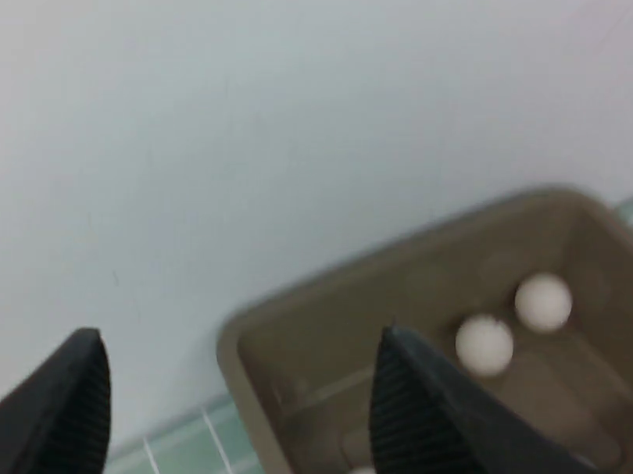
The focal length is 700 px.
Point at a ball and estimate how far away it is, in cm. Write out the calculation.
Position in the image: (485, 346)
Edges: (484, 315), (484, 376)
Apparent size = 376 − 315 = 61 px
Real size ≈ 4.9 cm
Distance = focal length × real size ÷ apparent size = 700 × 4.9 ÷ 61 = 56.2 cm
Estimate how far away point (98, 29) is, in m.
0.32
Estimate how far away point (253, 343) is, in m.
0.50
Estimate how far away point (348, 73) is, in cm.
39.9
